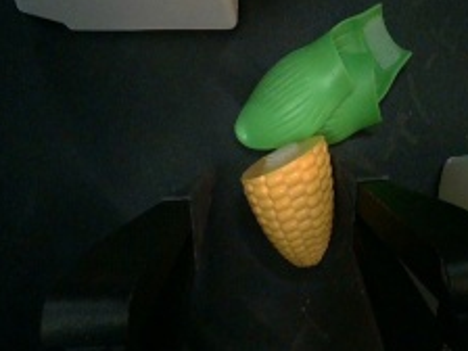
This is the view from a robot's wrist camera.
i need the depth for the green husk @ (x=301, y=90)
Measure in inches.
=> 5.8 inches
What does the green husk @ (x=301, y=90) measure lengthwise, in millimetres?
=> 82 millimetres
